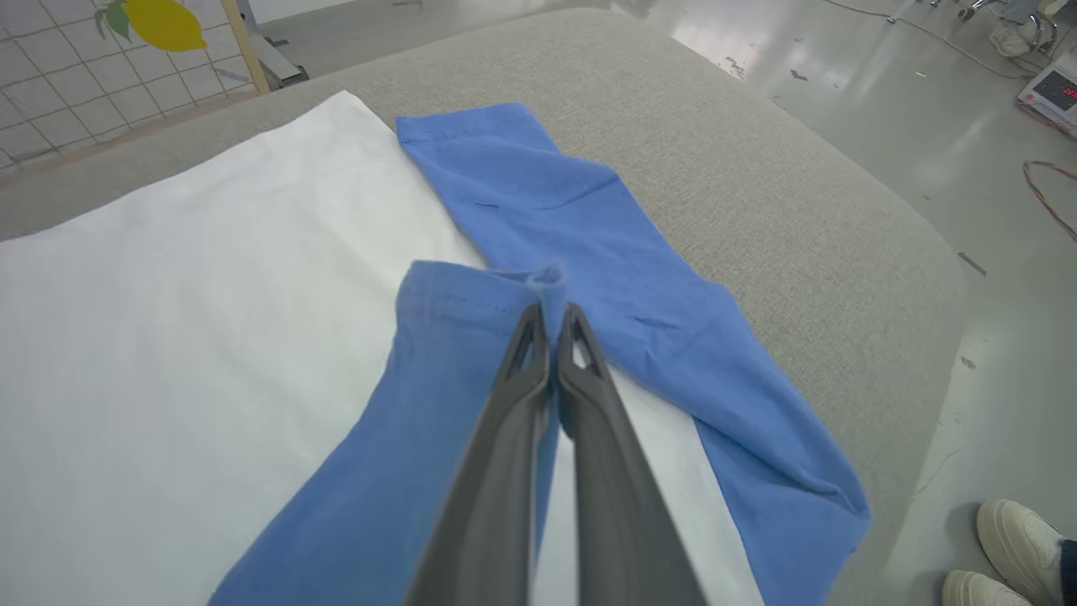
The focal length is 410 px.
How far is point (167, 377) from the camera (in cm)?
16.1
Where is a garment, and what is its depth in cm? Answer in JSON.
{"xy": [543, 209], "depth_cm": 24.5}
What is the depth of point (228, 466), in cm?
15.0
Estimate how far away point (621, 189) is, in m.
0.262
